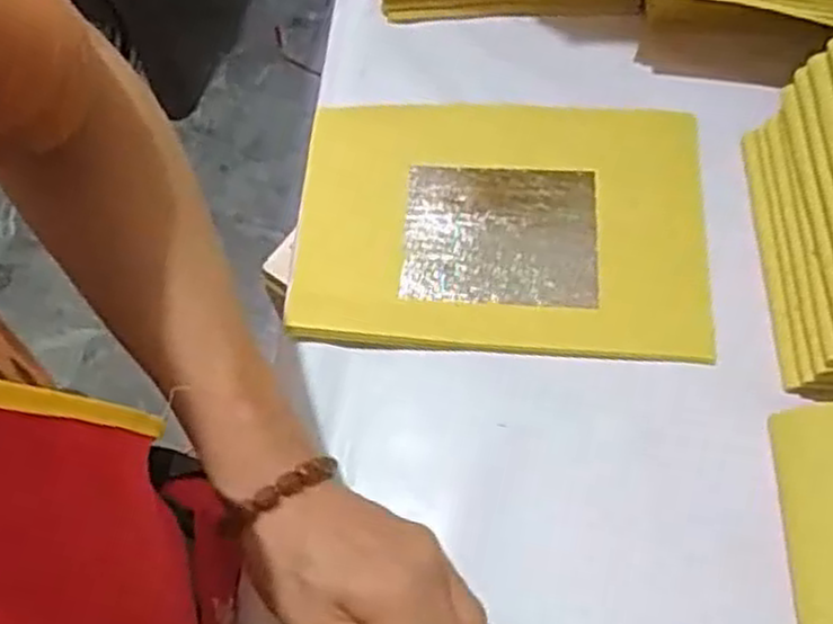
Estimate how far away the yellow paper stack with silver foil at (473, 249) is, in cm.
49.4
